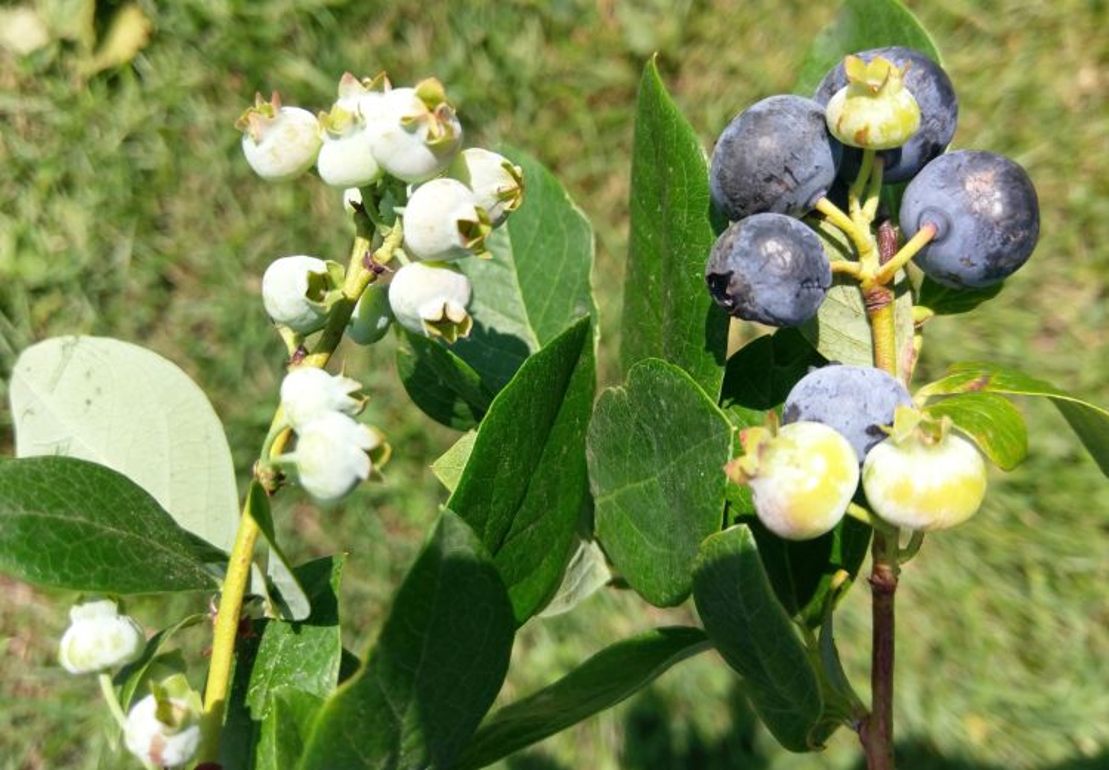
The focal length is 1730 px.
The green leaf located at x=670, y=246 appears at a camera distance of 21 centimetres.
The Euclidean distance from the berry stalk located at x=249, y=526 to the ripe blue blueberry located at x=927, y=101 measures 9 centimetres.
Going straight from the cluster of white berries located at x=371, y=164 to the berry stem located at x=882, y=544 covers 7 centimetres.
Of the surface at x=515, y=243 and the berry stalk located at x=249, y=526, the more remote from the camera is the surface at x=515, y=243.
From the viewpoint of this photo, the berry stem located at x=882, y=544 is 20 centimetres away.
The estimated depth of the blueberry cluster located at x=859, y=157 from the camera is 20 centimetres.
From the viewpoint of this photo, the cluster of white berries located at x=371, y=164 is 19 centimetres away.
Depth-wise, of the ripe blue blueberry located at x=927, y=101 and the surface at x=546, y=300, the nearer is the ripe blue blueberry located at x=927, y=101.
